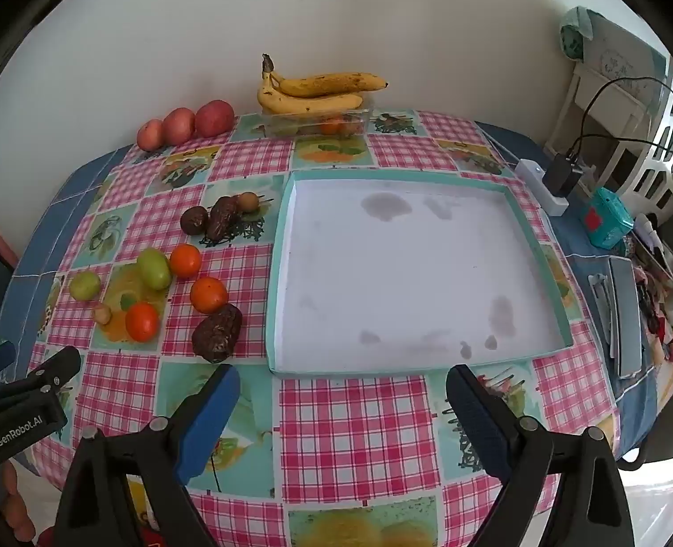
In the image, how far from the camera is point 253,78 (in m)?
0.435

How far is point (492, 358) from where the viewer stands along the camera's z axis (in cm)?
21.8

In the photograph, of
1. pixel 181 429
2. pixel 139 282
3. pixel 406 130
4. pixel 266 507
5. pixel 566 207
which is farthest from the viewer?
pixel 406 130

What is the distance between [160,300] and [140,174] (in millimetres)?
308

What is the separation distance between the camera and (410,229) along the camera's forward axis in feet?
0.979

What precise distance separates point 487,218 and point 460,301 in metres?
0.141

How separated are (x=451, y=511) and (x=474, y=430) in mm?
158

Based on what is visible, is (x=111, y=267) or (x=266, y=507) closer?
(x=266, y=507)

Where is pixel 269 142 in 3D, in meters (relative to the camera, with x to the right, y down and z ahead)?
(-0.113, -0.223, 0.415)

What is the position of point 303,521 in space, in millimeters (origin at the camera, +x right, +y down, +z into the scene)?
(-26, 186, 141)

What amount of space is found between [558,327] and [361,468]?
245mm

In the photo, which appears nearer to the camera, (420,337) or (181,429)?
(181,429)

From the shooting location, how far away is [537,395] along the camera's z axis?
194 mm

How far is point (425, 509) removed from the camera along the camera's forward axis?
5.65 inches

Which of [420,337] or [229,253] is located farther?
[229,253]

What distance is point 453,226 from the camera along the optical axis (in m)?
0.304

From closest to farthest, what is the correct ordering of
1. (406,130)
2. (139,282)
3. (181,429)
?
(181,429), (139,282), (406,130)

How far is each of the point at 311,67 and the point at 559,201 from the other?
0.513m

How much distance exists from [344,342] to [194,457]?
6.96 inches

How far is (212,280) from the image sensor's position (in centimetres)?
23.6

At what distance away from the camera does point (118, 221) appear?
1.068 feet

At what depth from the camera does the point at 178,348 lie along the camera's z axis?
0.224 metres

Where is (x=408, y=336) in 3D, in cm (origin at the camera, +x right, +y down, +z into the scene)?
(6.4, 5.6, 23.2)
